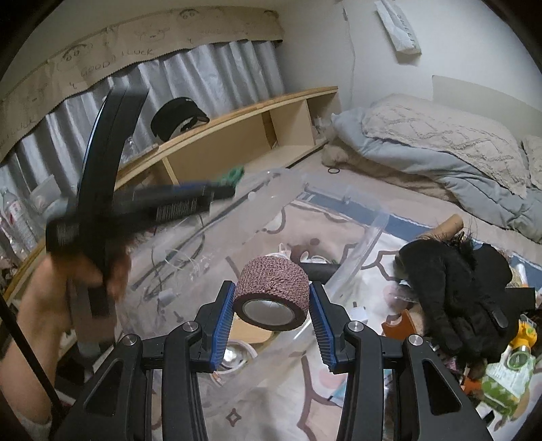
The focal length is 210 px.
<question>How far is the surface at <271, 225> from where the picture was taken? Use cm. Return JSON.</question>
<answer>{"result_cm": 59}</answer>
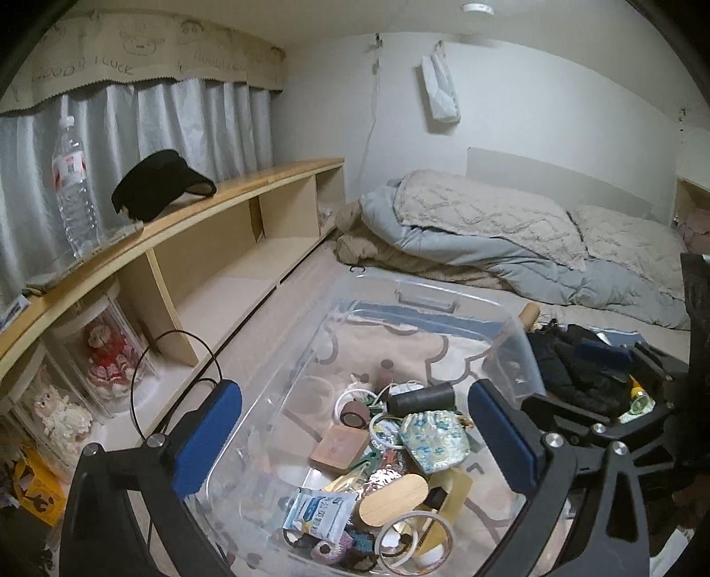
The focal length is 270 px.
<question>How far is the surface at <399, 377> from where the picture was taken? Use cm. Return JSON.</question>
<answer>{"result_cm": 49}</answer>
